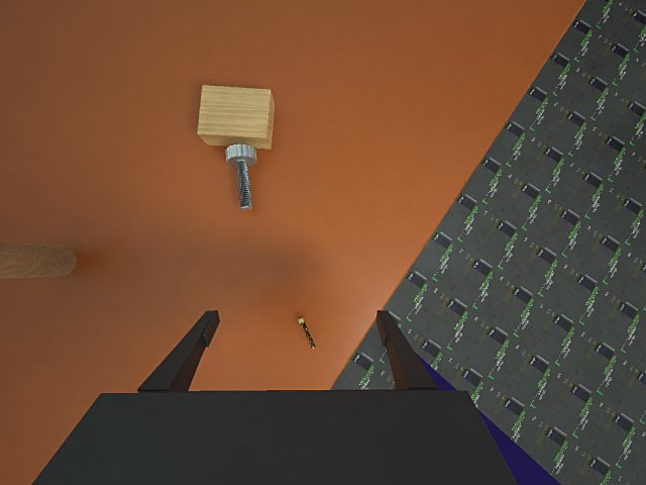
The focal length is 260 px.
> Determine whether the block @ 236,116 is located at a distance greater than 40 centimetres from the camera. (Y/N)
N
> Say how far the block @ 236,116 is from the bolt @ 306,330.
About 17.9 centimetres.
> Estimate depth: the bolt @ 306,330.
Maybe 21.0 centimetres.
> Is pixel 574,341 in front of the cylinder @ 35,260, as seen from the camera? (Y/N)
N
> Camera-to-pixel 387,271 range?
22.0 centimetres from the camera.
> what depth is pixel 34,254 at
Estimated at 18.6 centimetres.
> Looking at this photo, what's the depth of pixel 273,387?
21.0 centimetres or so.
